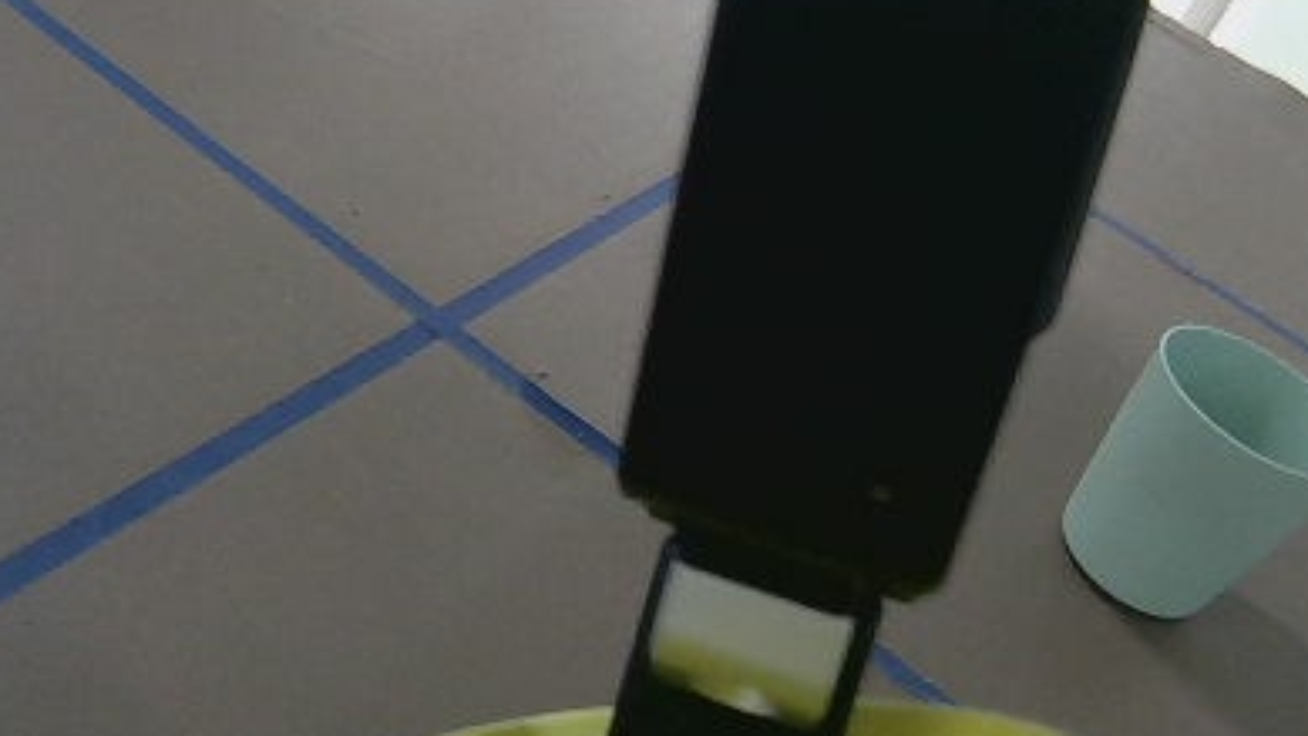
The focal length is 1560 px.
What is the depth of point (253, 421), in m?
0.46
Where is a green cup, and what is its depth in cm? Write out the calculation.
Position in the image: (1228, 452)
Edges: (1139, 609), (1286, 364)
Size in pixels = √((1286 - 1139)² + (609 - 364)²) = 286 px
Actual size ≈ 10.1 cm
Distance from the camera = focal length × actual size / size in pixels = 1560 × 10.1 / 286 = 55.1 cm
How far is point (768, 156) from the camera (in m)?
0.12
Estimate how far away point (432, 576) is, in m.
0.44
